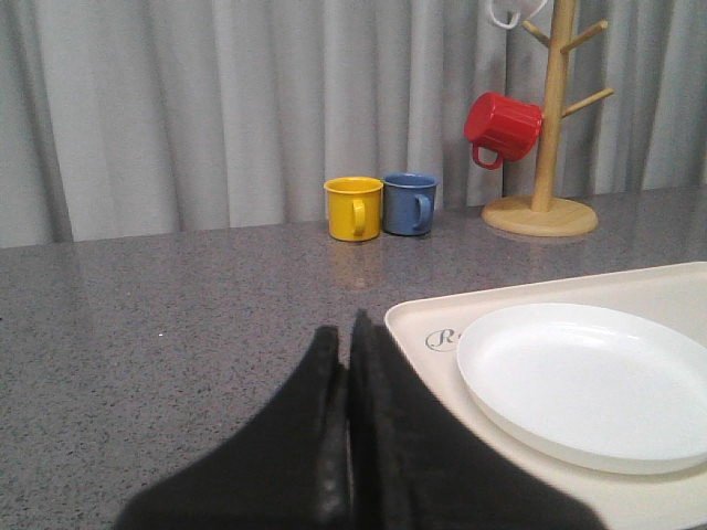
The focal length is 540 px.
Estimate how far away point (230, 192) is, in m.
0.742
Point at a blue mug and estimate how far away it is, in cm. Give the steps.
Position in the image: (409, 192)
Opposite edges: (383, 203), (433, 203)
Size in the image = 433 - 383 = 50 px
True size: about 6.8 cm
Distance = focal length * true size / size in the image = 540 * 6.8 / 50 = 73.4 cm
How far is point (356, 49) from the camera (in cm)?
72.4
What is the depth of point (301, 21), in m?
0.701
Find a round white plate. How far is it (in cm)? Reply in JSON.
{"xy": [600, 387], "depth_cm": 39.3}
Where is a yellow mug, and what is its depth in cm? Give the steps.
Position in the image: (355, 195)
Opposite edges: (328, 208), (380, 208)
Size in the image = 380 - 328 = 52 px
True size: about 6.7 cm
Distance = focal length * true size / size in the image = 540 * 6.7 / 52 = 69.6 cm
